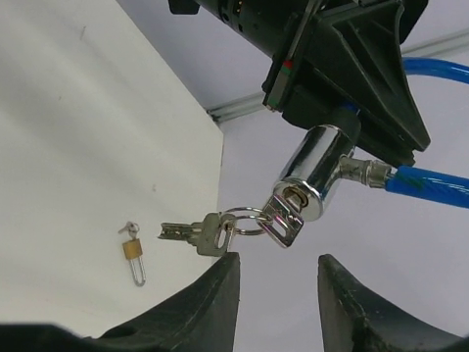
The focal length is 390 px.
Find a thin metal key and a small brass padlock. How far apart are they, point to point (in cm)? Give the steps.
Thin metal key: pixel (203, 235), depth ≈ 14.7 cm
Small brass padlock: pixel (133, 251), depth ≈ 58.1 cm
Difference across the image ≈ 19.8 cm
Depth difference = 58.1 - 14.7 = 43.4 cm
Distance = sqrt(difference across the image^2 + depth difference^2) = sqrt(19.8^2 + 43.4^2) = 47.7 cm
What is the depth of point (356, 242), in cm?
69.6
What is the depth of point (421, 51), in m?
0.803
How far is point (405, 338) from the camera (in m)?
0.070
